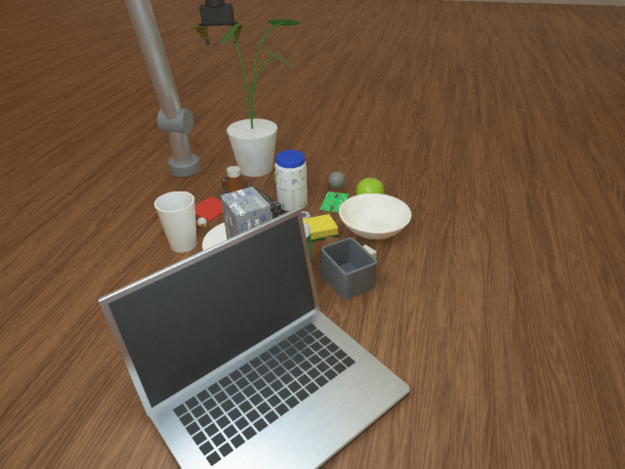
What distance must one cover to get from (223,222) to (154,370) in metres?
0.48

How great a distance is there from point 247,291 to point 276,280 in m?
0.06

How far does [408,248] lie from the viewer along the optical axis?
1.02m

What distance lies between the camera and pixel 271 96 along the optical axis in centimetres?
177.2

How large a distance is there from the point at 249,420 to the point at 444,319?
0.38 metres

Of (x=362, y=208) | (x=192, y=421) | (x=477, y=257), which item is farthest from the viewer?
(x=362, y=208)

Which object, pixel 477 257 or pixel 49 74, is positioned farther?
pixel 49 74

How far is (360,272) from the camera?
870mm

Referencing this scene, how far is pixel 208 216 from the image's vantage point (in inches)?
44.11

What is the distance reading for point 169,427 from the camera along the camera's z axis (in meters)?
0.67

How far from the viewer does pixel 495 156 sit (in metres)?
1.35

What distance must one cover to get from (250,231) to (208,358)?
205 mm

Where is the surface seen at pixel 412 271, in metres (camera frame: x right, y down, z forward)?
(0.201, 0.074, 0.957)

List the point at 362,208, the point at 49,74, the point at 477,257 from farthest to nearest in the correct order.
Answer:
the point at 49,74 → the point at 362,208 → the point at 477,257

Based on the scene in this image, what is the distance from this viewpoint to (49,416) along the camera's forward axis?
70.3 centimetres

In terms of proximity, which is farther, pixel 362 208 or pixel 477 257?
pixel 362 208

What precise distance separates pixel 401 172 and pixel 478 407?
28.36 inches

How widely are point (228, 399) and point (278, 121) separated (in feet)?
3.50

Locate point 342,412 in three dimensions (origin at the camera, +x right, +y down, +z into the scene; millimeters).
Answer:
(43, 258, 688)

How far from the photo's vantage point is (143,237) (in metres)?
1.06

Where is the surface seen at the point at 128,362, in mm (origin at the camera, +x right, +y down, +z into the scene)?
(-251, 174, 649)

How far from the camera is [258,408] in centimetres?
69.4

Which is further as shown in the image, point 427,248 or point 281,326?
point 427,248
